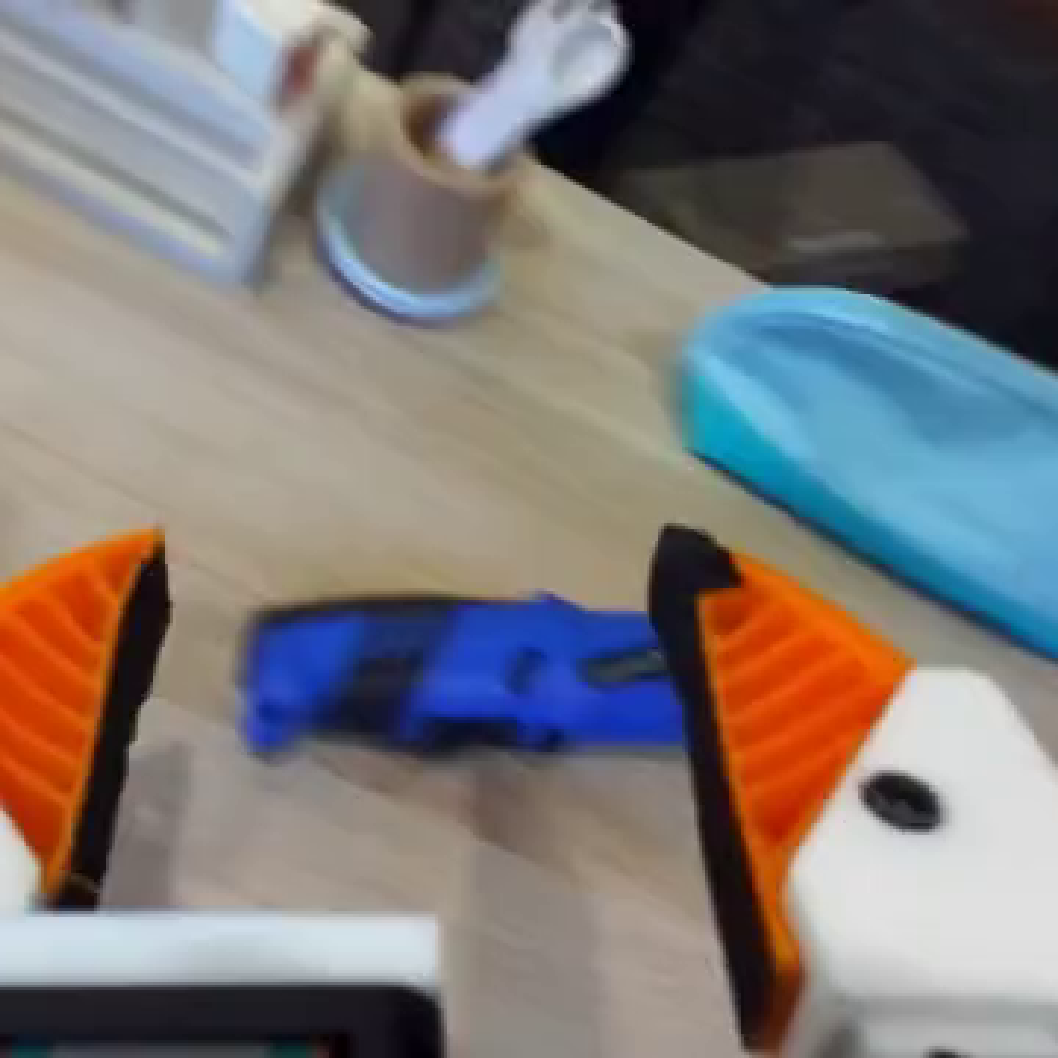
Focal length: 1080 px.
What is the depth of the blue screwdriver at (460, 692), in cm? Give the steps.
Actual size ≈ 5.1 cm
Edges: (459, 599), (461, 752)
Apparent size = √((461 - 459)² + (752 - 599)²) = 153 px
Distance = focal length × actual size / apparent size = 1080 × 5.1 / 153 = 36.0 cm
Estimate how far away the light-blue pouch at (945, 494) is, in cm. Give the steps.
Actual size ≈ 10.4 cm
Edges: (901, 580), (1018, 356)
Apparent size = √((1018 - 901)² + (580 - 356)²) = 253 px
Distance = focal length × actual size / apparent size = 1080 × 10.4 / 253 = 44.4 cm
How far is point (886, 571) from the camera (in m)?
0.467
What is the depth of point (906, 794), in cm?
12.2
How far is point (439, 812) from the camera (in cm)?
35.8
